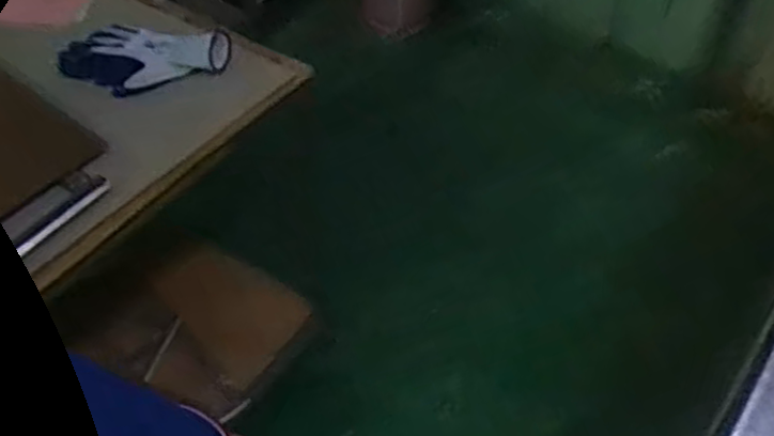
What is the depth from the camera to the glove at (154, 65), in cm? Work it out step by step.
Edge pixels: (57, 56), (227, 65)
Real span across the view ~ 24.5 cm
Span in pixels = sqrt((227 - 57)**2 + (65 - 56)**2) = 170 px
Focal length ~ 760 px
Depth = focal length * real span / span in pixels = 760 * 24.5 / 170 = 109.5 cm
